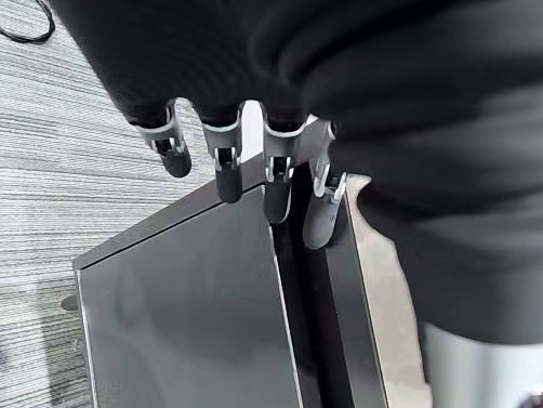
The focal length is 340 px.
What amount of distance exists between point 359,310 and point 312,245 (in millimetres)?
43

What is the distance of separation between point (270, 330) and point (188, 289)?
0.095 metres

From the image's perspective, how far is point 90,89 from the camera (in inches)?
28.83

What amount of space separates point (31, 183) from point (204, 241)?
0.537 m

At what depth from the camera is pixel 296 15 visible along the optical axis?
5.6 cm

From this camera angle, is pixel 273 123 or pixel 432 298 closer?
pixel 432 298

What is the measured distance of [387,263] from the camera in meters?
0.151

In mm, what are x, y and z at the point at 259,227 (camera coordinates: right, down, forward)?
(-8, 15, 208)

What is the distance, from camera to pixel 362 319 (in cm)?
16.0

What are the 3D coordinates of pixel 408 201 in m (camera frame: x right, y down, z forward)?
(0.025, 0.000, 0.063)

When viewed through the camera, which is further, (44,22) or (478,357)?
(44,22)

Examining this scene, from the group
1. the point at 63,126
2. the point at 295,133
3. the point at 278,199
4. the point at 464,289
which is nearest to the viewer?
the point at 464,289

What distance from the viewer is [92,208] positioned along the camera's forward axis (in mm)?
677

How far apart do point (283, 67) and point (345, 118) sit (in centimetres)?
1.6

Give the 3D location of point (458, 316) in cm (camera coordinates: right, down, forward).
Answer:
(3.7, 2.3, 6.6)

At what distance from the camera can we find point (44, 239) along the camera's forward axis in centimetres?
61.0

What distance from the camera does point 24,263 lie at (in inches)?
22.80

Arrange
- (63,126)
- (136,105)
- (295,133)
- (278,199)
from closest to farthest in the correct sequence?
1. (136,105)
2. (295,133)
3. (278,199)
4. (63,126)

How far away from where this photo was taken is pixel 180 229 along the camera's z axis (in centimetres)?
27.4

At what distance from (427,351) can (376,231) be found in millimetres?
32

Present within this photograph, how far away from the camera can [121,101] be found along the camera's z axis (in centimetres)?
9.5

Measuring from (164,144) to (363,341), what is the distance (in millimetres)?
129

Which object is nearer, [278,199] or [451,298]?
[451,298]
